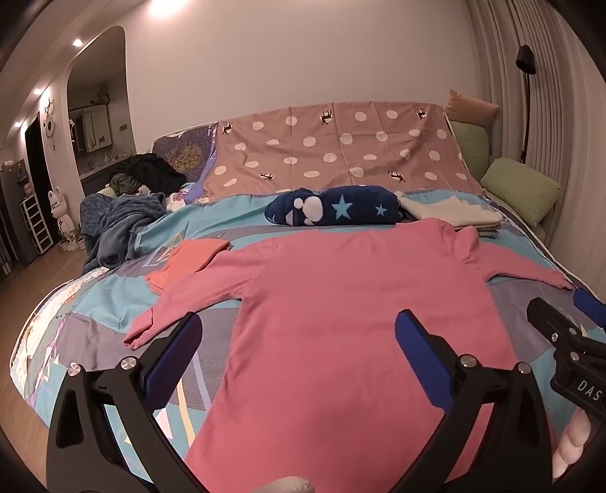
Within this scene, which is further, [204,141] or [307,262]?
[204,141]

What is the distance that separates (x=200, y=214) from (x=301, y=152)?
1.996 ft

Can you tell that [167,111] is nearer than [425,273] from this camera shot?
No

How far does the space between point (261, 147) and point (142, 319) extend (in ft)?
3.432

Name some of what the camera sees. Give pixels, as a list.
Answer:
- bed (94, 303)

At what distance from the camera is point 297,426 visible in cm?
17.1

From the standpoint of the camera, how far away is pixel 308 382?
214mm

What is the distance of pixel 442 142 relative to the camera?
106.9 centimetres

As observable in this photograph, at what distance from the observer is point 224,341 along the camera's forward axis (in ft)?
0.909

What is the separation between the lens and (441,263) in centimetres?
35.6

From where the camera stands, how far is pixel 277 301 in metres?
0.325

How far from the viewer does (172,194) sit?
3.480 ft

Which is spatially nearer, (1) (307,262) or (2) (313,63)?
(1) (307,262)

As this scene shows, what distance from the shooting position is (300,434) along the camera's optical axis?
0.534ft

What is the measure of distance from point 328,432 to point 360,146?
1224 mm

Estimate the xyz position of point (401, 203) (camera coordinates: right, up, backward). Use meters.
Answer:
(0.276, 0.117, -0.589)

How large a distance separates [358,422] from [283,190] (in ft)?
2.735

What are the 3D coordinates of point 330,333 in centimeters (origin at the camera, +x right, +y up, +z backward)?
(3.6, -10.7, -26.9)
